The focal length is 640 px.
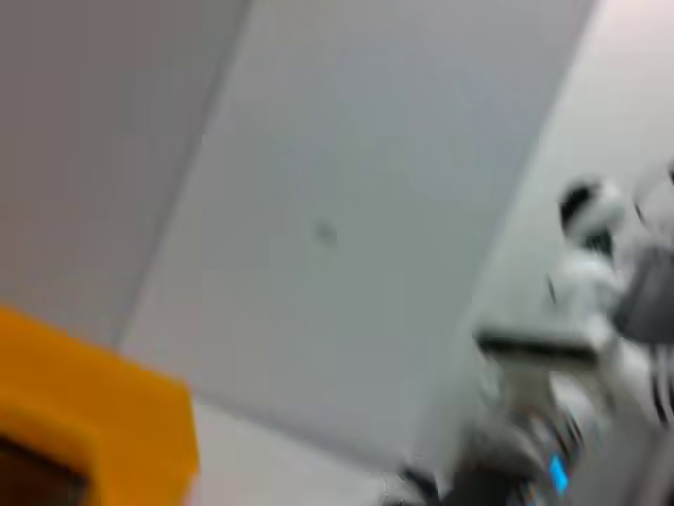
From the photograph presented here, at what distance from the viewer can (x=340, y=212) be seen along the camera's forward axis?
814mm

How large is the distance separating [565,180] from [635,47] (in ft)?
1.918

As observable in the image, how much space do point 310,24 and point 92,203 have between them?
362 millimetres

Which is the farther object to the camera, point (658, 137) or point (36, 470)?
point (658, 137)

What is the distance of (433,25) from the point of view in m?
0.795

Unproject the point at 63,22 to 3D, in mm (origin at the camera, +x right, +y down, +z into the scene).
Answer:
(-204, -179, 497)

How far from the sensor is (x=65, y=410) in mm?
519

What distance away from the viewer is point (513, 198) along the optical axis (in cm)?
80.7

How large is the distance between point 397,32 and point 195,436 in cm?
54.5

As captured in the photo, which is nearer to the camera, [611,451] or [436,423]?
[611,451]

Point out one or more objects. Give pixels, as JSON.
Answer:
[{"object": "yellow trash can", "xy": [85, 423]}]

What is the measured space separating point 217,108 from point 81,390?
428mm

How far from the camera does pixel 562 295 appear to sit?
6.829 ft

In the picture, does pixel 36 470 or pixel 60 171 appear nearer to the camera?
pixel 36 470

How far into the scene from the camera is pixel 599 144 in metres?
2.577

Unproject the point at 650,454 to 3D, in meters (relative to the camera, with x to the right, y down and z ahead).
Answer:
(1.025, 0.638, 2.072)

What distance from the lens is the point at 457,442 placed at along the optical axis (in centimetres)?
265.2

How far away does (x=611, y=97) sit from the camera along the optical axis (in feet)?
8.436
